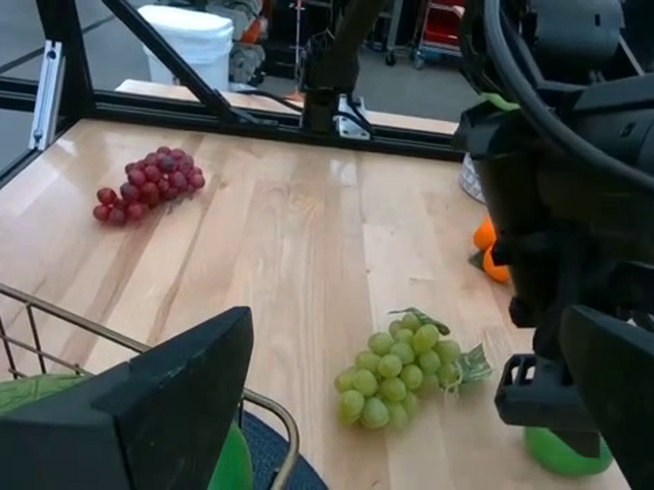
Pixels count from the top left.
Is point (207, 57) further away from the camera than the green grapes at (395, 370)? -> Yes.
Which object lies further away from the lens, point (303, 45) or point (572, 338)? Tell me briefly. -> Point (303, 45) is further.
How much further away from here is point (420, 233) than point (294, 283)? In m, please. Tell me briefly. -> Close to 0.096 m.
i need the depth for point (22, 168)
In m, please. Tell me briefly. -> I'd estimate 0.569 m.
